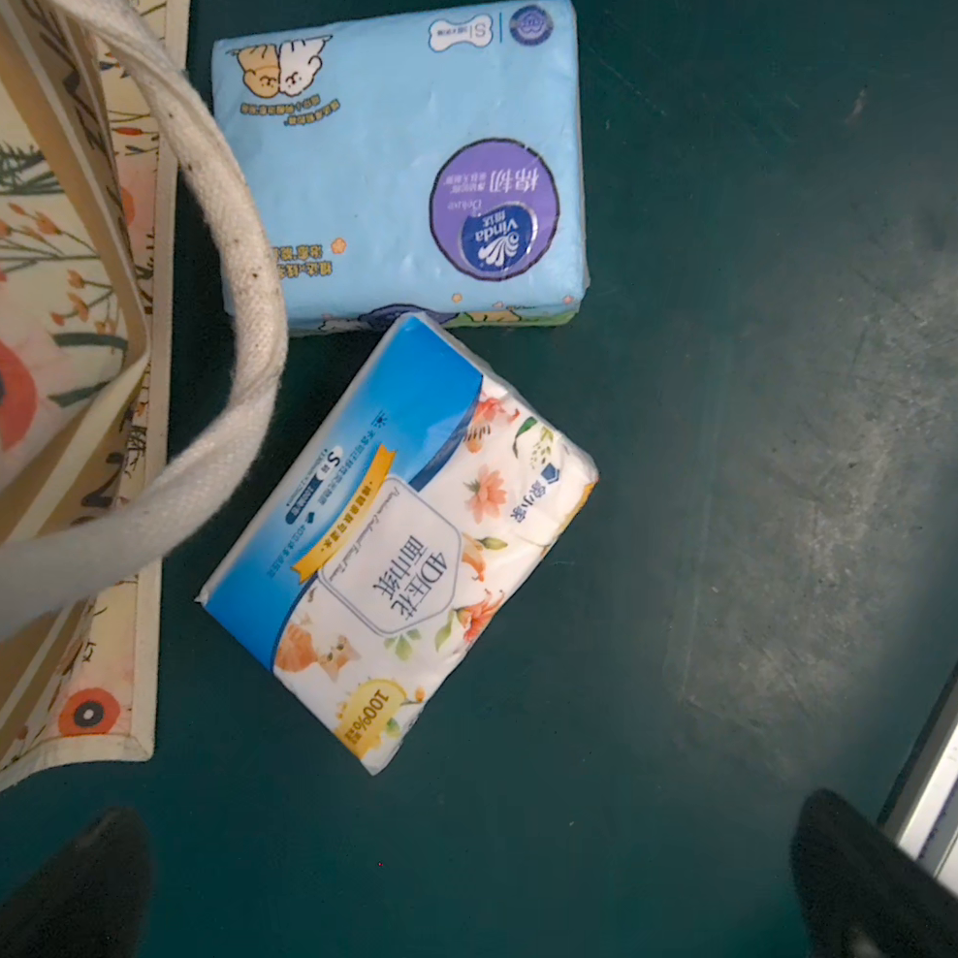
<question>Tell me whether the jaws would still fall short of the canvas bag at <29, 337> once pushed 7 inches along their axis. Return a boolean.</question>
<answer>false</answer>
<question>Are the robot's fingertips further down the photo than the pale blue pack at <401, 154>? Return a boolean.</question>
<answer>True.</answer>
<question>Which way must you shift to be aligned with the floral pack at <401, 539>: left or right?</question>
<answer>For the floral pack at <401, 539>, it's left.</answer>
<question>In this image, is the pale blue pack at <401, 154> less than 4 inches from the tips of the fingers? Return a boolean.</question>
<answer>false</answer>
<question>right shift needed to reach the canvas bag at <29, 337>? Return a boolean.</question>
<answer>false</answer>
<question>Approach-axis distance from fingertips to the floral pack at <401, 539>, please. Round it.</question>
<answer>5 inches.</answer>
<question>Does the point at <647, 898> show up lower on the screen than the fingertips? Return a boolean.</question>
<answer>True.</answer>
